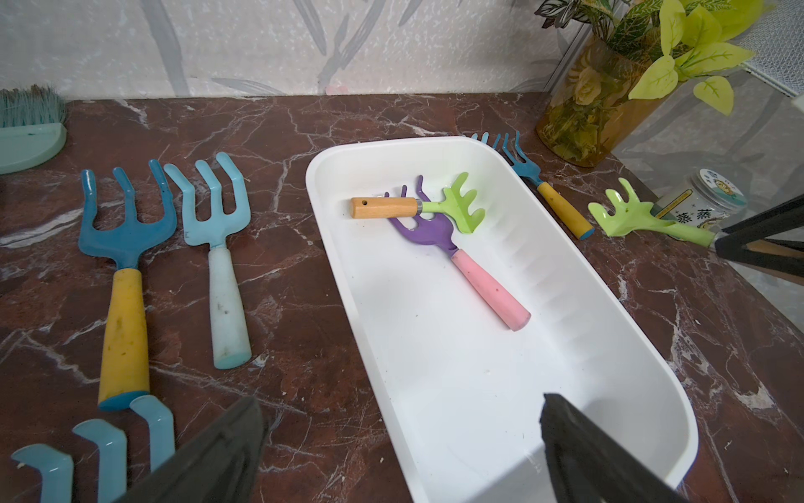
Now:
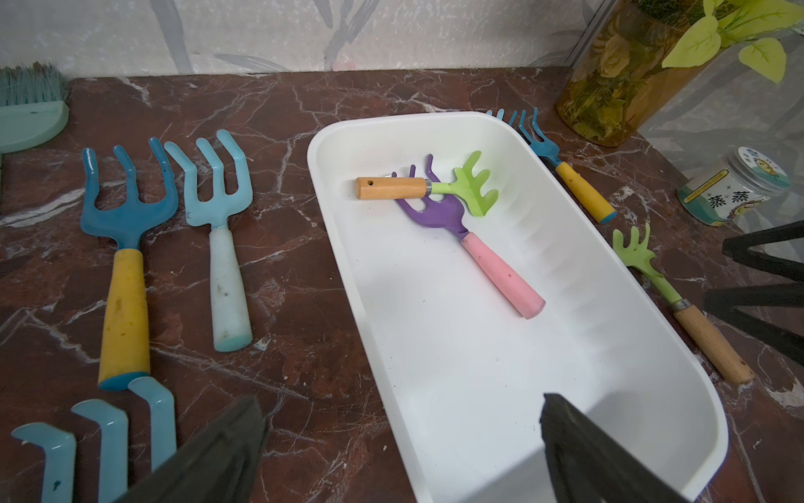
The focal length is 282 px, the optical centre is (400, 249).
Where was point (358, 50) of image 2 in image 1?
[350, 76]
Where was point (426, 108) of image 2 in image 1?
[415, 131]
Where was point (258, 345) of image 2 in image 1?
[256, 361]
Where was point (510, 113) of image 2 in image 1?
[494, 136]
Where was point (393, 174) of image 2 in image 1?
[386, 194]
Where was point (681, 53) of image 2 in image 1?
[644, 87]
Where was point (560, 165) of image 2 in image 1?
[542, 185]
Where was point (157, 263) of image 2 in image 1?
[155, 282]
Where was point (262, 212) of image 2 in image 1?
[259, 231]
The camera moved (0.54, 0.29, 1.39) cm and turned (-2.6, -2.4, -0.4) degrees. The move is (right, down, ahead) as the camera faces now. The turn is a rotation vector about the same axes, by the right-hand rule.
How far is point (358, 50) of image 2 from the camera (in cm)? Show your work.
Match in image 1: (350, 76)
Lens distortion: small, but non-square pixels can throw off triangulation
Estimated depth: about 47.3 cm
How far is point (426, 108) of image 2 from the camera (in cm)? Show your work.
Match in image 1: (415, 131)
Lens distortion: small, but non-square pixels can throw off triangulation
Estimated depth: about 44.8 cm
